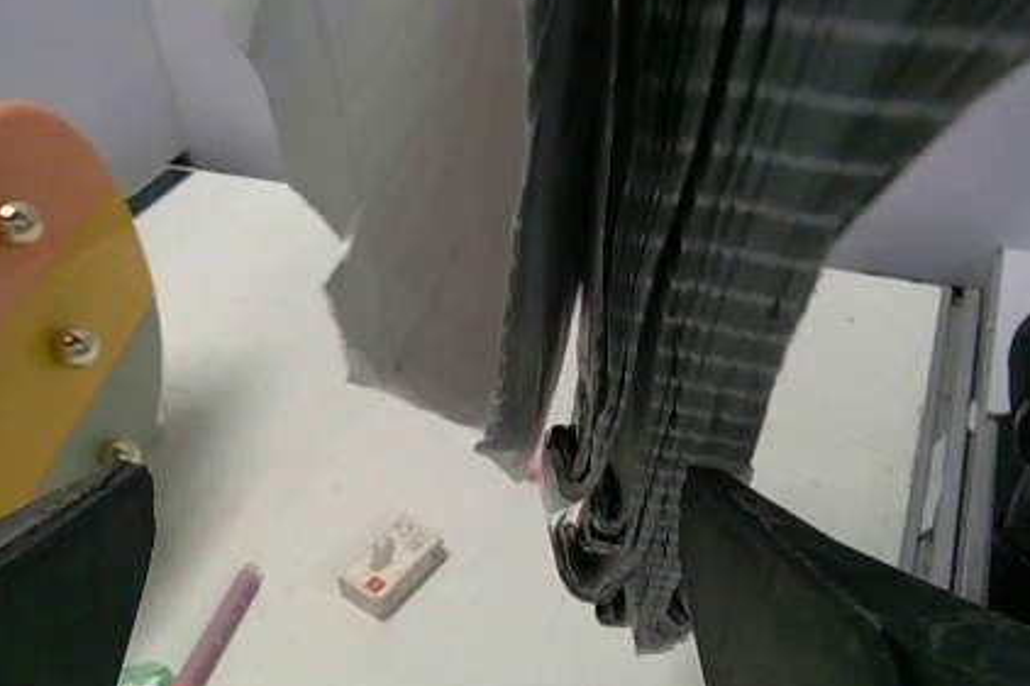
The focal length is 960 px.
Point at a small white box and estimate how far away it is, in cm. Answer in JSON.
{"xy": [401, 560], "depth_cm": 51.8}
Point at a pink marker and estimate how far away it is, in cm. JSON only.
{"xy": [201, 665], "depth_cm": 49.3}
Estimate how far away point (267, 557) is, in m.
0.548
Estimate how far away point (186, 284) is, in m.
0.770
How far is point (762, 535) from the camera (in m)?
0.111
